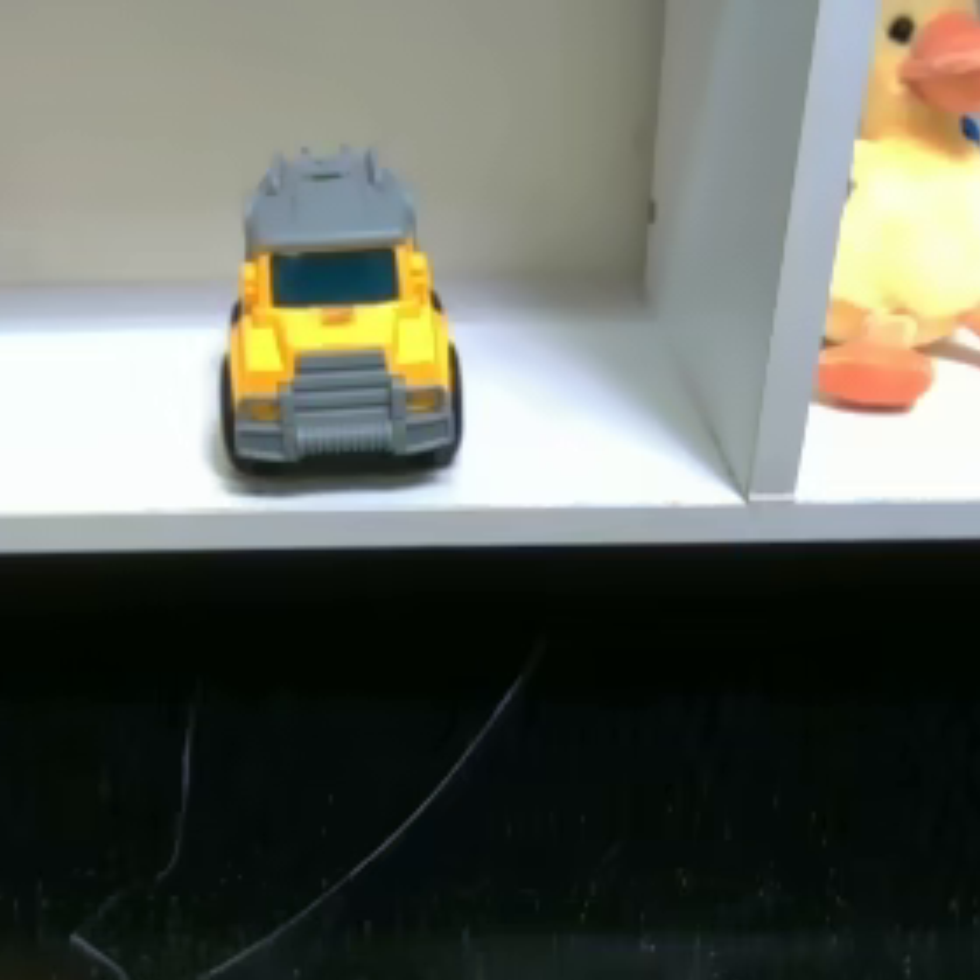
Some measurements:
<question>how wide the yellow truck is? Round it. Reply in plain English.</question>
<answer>The yellow truck is roughly 5 centimeters across.</answer>
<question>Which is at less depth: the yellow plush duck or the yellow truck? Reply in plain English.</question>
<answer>Checking the yellow plush duck against the yellow truck, the one with less depth is the yellow truck.</answer>
